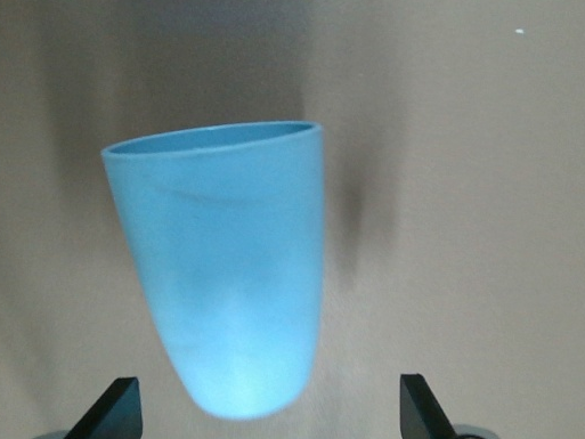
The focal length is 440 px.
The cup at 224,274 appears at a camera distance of 5.2 inches.
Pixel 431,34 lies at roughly 7.7 inches from the camera.
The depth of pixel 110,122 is 7.6 inches.
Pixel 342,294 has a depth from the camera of 8.5 inches.
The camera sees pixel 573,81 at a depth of 7.9 inches.
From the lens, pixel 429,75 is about 7.8 inches away.
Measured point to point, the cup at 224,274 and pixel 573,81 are 7.3 inches apart.
